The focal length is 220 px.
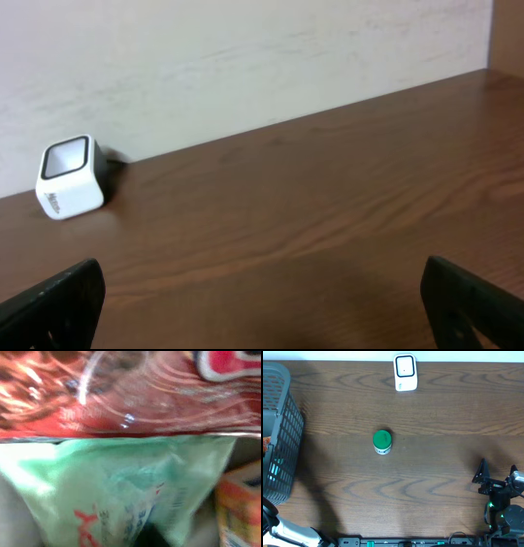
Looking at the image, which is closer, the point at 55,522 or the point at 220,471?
the point at 55,522

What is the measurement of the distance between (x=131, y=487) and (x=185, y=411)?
1.21 inches

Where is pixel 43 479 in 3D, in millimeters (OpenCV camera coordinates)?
(-29, 10, 71)

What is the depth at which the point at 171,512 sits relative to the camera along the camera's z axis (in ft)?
0.313

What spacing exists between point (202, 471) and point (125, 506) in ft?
0.123

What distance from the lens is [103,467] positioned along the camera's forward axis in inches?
2.85

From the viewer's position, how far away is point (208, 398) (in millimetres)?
67

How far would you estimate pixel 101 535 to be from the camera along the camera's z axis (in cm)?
7.3

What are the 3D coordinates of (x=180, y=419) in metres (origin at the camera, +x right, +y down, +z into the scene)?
(0.014, -0.008, 0.067)

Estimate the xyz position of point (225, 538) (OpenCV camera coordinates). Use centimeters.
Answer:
(4.7, 4.4, 11.2)

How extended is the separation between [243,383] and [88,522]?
0.064 metres

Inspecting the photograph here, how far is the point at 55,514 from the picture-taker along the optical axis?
0.230 feet

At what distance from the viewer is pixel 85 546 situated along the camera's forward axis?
0.238 ft

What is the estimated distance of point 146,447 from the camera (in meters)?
0.080

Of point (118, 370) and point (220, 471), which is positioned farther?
point (220, 471)

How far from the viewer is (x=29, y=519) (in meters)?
0.084

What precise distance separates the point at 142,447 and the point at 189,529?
0.059m

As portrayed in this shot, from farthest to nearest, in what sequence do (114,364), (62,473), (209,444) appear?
(209,444)
(62,473)
(114,364)

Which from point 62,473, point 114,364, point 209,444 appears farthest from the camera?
point 209,444

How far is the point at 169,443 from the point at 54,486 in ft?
0.147

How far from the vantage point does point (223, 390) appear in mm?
68

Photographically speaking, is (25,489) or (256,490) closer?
(25,489)
